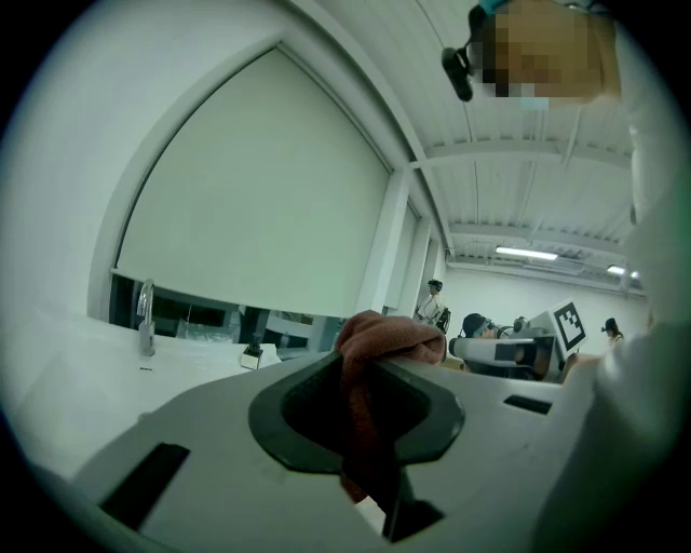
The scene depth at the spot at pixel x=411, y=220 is 2.3 metres.
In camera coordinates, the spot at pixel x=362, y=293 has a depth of 1.5 metres.
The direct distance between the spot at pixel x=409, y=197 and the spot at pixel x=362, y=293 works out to 1.6 metres.
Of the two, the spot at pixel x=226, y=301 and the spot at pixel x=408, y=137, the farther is the spot at pixel x=408, y=137.
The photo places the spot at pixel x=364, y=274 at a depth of 1.5 metres.
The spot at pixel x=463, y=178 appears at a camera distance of 1.7 metres.
